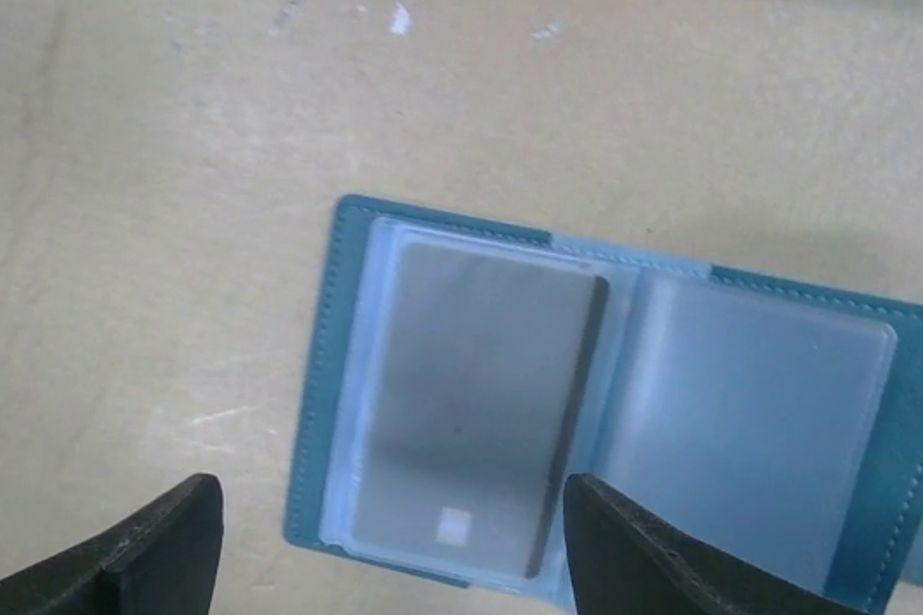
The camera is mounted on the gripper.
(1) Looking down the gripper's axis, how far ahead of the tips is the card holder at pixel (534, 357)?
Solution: Around 56 millimeters to go.
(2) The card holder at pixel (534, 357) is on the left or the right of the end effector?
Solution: It's right for the card holder at pixel (534, 357).
